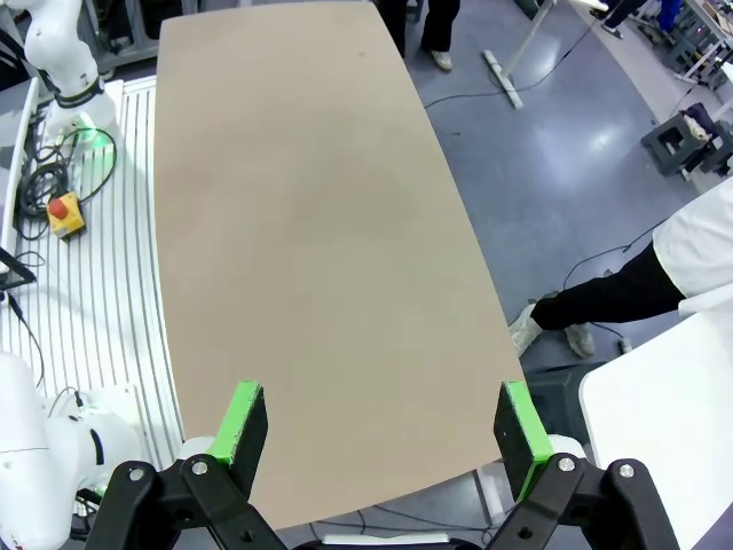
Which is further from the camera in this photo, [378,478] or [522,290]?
[522,290]

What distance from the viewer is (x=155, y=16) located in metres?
1.605

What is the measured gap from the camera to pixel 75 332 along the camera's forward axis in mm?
711

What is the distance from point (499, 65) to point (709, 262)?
206.4 cm

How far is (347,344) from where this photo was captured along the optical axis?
2.247ft

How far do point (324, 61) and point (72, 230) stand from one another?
70.2 cm

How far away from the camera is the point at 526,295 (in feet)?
6.000

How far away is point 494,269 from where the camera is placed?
183.7 cm

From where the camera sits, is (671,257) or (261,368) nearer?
(261,368)

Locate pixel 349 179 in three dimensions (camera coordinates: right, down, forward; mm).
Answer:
(-38, -204, 789)

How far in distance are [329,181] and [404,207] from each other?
0.155m

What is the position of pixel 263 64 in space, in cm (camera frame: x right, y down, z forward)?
(-24.5, -51.2, 85.2)

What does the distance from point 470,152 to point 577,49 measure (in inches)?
72.17

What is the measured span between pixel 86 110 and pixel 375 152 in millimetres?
710

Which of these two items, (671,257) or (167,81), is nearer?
(167,81)

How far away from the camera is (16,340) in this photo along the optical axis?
2.194ft

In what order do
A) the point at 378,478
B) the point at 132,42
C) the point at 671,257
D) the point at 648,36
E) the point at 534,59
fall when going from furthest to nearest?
the point at 648,36
the point at 534,59
the point at 132,42
the point at 671,257
the point at 378,478

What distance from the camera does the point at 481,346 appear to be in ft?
2.401

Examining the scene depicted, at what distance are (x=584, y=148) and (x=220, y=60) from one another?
225.6 centimetres

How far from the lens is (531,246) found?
1.926 metres

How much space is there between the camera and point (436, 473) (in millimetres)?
641

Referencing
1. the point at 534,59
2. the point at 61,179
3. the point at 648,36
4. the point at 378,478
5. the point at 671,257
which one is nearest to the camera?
the point at 378,478

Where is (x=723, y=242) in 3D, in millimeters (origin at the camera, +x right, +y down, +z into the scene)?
(910, -108, 781)
